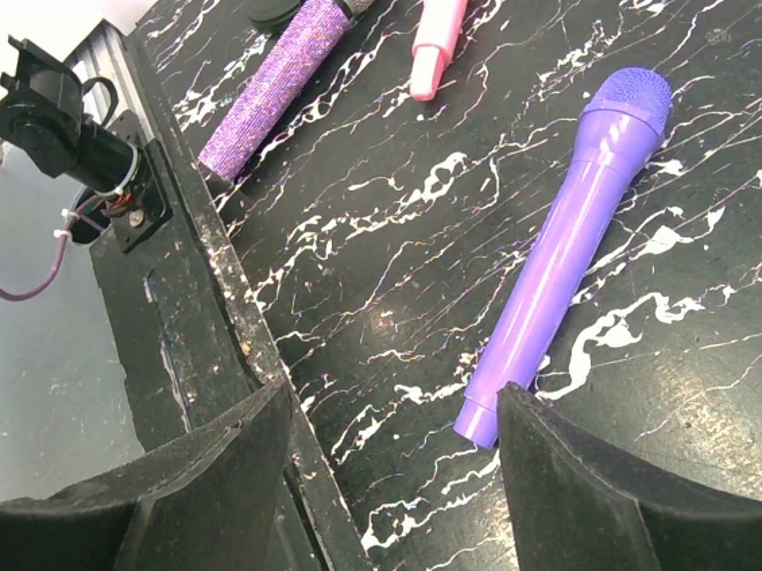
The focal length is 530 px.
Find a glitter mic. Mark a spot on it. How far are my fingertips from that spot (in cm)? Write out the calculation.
Where the fingertips would meet: at (391, 395), depth ≈ 14.9 cm
Glitter mic: at (320, 23), depth ≈ 45.7 cm
Forward = object depth − fingertip depth = 45.7 − 14.9 = 30.8 cm
Right of the fingertips ≈ -6.5 cm
Down from the fingertips ≈ -28.2 cm
Total distance = √(forward² + right² + down²) = √(30.8² + (-6.5)² + (-28.2)²) = 42.3 cm
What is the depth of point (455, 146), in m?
0.394
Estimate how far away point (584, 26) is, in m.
0.375
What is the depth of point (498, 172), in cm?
37.1
